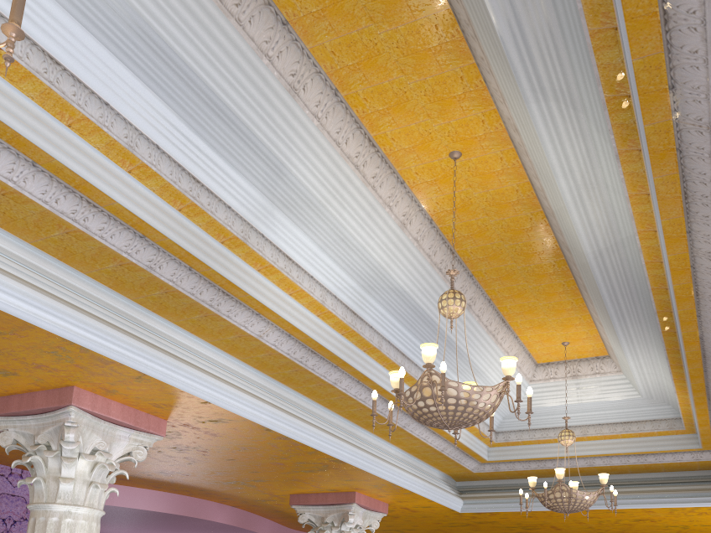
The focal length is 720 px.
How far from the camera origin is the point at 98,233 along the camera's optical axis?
4.59 m

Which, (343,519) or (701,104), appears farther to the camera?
(343,519)

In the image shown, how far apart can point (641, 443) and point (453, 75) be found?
6286mm

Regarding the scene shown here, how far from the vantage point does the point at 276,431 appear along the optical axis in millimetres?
6481

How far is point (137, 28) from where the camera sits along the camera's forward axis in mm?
4067

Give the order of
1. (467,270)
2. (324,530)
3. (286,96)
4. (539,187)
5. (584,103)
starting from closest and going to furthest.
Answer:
(584,103)
(286,96)
(539,187)
(467,270)
(324,530)

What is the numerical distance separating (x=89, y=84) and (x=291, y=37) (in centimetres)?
122

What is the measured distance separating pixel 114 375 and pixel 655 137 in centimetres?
377

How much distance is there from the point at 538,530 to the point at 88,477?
8750 millimetres

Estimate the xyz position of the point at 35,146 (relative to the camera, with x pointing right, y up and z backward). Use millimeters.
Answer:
(-1649, 592, -3996)

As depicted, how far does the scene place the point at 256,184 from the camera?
518cm

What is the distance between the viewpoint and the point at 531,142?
4926 millimetres

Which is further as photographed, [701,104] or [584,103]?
[584,103]

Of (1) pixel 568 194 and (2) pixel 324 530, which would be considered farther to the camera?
(2) pixel 324 530

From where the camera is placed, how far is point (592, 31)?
11.4 feet

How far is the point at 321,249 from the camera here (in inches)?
232

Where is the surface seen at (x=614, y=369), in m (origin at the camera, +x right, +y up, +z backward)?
(3.24, -1.27, -9.01)

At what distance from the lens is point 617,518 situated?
10.3 metres

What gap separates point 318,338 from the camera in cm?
624

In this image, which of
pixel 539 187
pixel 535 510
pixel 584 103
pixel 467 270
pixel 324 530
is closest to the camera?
pixel 584 103

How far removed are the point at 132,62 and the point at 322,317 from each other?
2638 mm

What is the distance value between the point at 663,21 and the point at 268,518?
10.8 metres

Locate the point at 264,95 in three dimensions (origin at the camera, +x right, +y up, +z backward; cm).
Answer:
(-54, 98, -472)
